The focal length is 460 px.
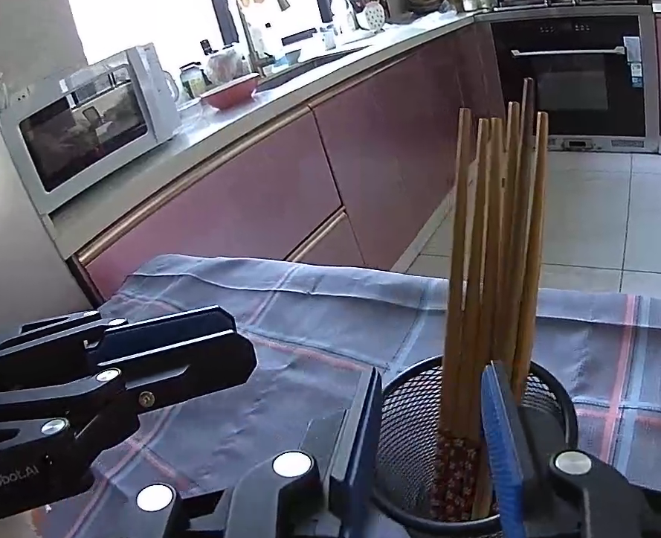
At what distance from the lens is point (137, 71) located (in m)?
0.891

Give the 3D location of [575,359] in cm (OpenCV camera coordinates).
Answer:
(16.2, 6.2, 27.0)

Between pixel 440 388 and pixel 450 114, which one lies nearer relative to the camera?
pixel 440 388

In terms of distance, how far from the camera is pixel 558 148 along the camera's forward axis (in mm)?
2159

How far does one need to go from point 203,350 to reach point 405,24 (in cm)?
237.5

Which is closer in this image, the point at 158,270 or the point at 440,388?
the point at 440,388

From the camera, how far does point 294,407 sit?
1.105 feet

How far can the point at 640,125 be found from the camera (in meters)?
1.803

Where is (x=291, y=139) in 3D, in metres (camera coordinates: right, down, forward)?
(-0.108, -0.325, 1.131)

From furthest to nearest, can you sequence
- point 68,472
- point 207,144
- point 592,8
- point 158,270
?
1. point 592,8
2. point 207,144
3. point 158,270
4. point 68,472

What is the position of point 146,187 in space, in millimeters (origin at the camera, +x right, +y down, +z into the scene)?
(-364, -154, 833)

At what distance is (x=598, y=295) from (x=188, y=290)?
436mm

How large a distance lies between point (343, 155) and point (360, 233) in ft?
0.823

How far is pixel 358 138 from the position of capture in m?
1.373

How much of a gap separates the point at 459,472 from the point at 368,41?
1948 mm

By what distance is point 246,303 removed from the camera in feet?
1.570

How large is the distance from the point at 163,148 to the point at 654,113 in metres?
2.137

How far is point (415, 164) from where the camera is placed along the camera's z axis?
66.20 inches

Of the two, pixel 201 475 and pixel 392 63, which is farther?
pixel 392 63

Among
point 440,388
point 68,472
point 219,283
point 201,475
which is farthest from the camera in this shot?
point 219,283

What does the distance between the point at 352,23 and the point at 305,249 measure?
5.029 ft

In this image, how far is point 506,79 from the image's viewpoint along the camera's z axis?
6.908ft

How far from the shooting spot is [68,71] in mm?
1121
